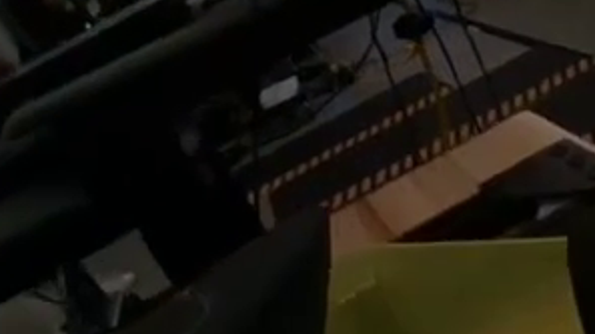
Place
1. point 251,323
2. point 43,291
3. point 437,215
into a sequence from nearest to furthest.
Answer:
point 251,323 < point 437,215 < point 43,291

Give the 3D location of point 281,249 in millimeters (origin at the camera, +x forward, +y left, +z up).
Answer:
(88, 2, -11)

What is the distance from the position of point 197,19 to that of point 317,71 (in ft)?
10.693

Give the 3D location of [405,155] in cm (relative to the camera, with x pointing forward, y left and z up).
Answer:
(259.9, -44.2, 4.9)

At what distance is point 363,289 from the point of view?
28.1cm

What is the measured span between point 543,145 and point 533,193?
82mm

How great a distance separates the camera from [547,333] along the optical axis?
0.767 feet

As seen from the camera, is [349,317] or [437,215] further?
[437,215]

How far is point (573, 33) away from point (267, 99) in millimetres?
1754

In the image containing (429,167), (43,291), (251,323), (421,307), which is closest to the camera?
(251,323)

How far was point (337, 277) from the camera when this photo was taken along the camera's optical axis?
28.7 cm

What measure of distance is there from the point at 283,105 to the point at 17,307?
3.220 metres

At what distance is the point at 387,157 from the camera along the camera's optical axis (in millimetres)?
2658

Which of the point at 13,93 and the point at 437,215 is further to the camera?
the point at 13,93

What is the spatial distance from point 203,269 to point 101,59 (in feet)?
0.727

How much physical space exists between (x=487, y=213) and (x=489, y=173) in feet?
0.198

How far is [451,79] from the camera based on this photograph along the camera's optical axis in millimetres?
3035

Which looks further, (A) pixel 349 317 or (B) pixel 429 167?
(B) pixel 429 167

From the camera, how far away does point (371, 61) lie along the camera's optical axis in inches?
152.85

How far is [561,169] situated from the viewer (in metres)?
0.341

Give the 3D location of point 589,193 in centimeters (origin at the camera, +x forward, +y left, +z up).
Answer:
(31.3, -14.8, -1.4)

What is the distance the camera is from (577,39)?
2.680m

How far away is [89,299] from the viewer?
480 millimetres
